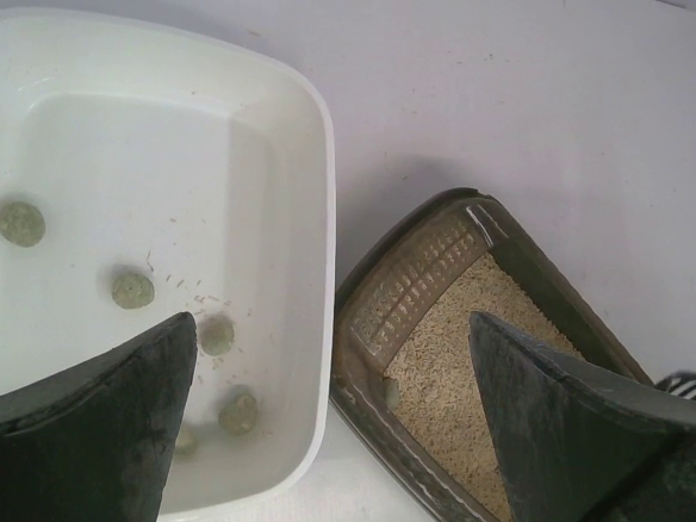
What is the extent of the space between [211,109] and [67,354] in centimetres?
24.6

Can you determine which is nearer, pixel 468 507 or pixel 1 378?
pixel 1 378

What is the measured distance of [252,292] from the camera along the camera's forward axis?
0.428 meters

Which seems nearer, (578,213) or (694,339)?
(578,213)

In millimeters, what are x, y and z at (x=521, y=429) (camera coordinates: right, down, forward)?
(40, 39, 108)

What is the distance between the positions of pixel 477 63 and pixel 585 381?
55.3 centimetres

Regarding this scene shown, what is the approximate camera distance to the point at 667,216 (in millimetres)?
666

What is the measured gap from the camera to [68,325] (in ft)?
1.206

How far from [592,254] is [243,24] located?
1.632ft

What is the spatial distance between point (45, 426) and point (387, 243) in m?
0.356

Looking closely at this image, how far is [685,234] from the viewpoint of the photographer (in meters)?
0.677

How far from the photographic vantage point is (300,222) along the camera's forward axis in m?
0.423

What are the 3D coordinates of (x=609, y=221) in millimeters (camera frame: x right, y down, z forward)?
(347, -53, 620)

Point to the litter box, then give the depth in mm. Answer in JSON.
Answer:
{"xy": [412, 291], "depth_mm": 415}

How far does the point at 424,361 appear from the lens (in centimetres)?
47.0

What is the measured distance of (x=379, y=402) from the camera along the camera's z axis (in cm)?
37.9

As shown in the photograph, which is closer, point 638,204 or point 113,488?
point 113,488

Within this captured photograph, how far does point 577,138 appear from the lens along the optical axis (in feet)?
2.014
